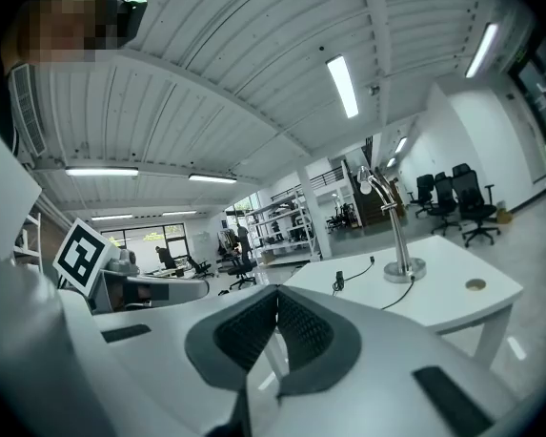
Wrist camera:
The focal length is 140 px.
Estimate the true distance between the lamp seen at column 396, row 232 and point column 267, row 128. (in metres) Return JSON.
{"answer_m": 2.38}
